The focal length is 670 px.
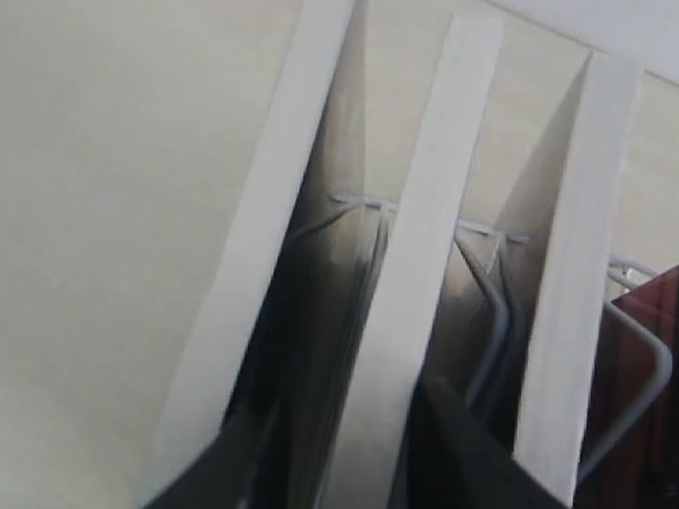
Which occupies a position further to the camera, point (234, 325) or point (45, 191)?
point (45, 191)

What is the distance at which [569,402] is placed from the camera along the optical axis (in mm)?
115

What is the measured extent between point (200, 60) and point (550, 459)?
1.033ft

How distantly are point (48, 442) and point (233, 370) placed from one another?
0.24m

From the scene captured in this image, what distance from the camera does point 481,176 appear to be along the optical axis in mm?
358

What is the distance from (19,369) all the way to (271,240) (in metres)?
0.25

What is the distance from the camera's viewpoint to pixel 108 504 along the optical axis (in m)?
0.30

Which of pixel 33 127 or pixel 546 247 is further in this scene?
pixel 33 127

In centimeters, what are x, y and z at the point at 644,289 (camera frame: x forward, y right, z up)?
(19.3, 8.8, -1.0)

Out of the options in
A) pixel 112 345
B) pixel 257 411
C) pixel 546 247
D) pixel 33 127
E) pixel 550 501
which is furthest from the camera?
pixel 33 127

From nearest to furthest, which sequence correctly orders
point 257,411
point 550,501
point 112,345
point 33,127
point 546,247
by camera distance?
point 550,501
point 257,411
point 546,247
point 112,345
point 33,127

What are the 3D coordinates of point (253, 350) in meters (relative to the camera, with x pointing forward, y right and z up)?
(0.121, -0.015, -0.017)

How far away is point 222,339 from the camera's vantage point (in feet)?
0.38

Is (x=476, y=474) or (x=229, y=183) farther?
(x=229, y=183)

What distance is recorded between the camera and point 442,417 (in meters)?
0.10

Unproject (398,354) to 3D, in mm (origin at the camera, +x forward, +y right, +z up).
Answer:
(117, 10, -17)

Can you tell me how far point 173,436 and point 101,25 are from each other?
32.4 centimetres

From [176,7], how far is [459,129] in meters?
0.29

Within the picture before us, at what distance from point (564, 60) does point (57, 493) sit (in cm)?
34.3

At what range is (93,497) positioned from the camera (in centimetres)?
30.5

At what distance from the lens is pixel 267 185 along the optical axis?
125 millimetres

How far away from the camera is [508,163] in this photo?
362mm

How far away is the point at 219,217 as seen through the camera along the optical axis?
0.34 metres
